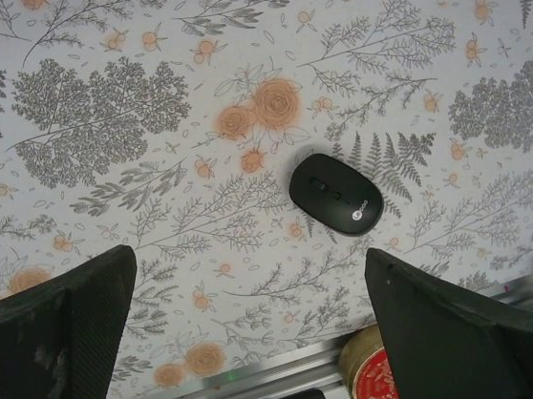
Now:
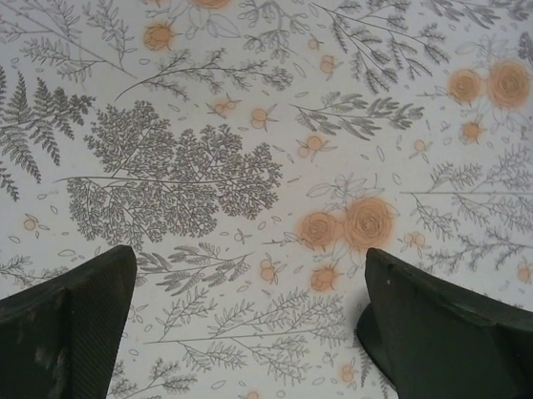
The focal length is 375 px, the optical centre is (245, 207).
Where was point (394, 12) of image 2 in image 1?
out of view
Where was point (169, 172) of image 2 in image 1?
[92, 113]
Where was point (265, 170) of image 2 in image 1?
[171, 85]
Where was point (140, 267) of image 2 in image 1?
[101, 197]
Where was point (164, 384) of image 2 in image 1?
[153, 277]
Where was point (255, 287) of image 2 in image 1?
[197, 185]
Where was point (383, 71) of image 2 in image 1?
out of view
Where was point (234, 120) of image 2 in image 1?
[129, 50]
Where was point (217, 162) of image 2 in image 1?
[128, 92]
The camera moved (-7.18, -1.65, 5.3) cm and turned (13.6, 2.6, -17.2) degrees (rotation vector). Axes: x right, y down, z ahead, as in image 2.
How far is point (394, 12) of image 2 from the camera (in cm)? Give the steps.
Match in image 1: out of view, so can't triangulate
Estimated depth: about 29.8 cm
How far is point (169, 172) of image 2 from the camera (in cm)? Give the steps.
Match in image 1: (92, 113)
Lens distortion: small
Corrected for the turn = (92, 113) rotated by (-13.6, -2.6, 17.2) degrees = (100, 160)
Parallax in x = 100 - 169 = -69 px
Pixels from centre = 100 - 245 = -145 px
Depth = (focal length * move right - pixels from centre * move ahead) / parallax = (375 * (-7.18) - (-145) * 5.3) / (-69) = (-2692.5 - (-768.5)) / (-69) = -1924 / (-69) = 27.9 cm
